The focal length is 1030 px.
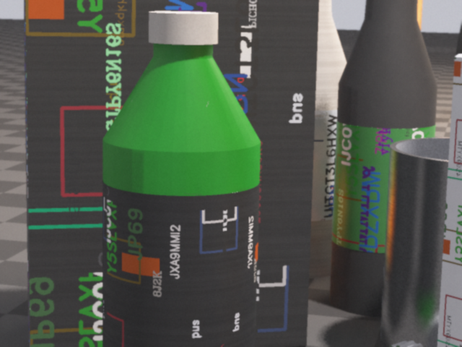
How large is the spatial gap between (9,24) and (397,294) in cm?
438.2

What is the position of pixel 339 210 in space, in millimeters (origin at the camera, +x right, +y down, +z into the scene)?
(66, 22, 628)

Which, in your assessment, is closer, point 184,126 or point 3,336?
point 184,126

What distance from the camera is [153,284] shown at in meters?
0.432

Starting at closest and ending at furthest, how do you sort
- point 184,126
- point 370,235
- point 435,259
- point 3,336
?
point 184,126 → point 435,259 → point 3,336 → point 370,235

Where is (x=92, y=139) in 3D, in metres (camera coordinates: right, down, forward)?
(-0.070, -0.017, 0.522)

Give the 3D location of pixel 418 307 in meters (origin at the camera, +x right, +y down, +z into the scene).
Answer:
(0.094, 0.067, 0.516)

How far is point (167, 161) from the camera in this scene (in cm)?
42.2

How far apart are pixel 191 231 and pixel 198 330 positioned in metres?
0.043

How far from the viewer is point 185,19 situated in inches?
16.97

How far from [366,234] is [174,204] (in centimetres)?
21.9

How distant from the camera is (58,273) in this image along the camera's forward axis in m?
0.531

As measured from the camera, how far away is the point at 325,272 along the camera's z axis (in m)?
0.706

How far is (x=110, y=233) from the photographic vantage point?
1.455 feet

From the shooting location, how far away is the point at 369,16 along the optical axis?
612 millimetres

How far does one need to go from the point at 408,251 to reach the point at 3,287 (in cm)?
28.2

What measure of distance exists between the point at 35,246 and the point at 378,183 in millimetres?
207

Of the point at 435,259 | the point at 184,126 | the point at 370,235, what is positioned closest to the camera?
the point at 184,126

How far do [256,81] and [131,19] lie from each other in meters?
0.072

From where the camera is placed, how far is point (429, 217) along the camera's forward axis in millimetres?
505

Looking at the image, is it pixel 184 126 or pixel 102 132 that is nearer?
pixel 184 126

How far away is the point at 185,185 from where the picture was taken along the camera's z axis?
424mm
